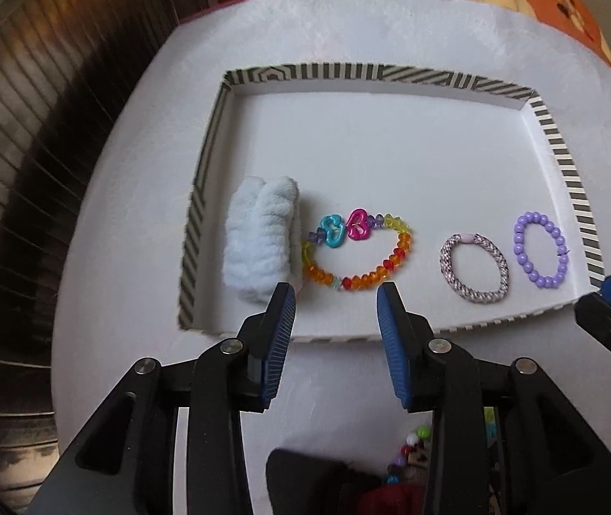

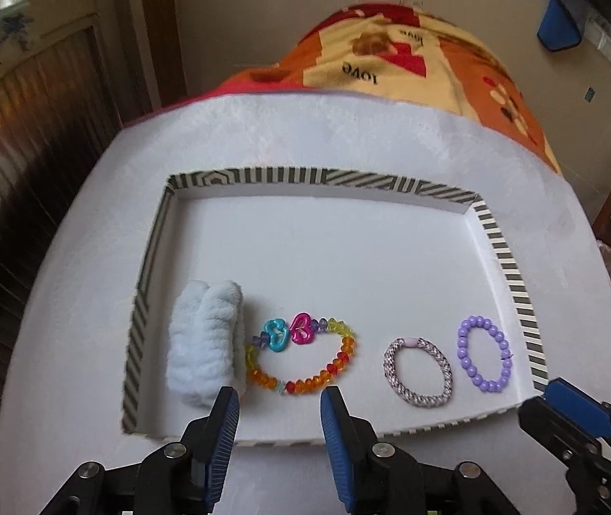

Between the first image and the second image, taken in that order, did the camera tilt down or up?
up
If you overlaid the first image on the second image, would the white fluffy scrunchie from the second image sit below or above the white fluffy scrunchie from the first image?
below
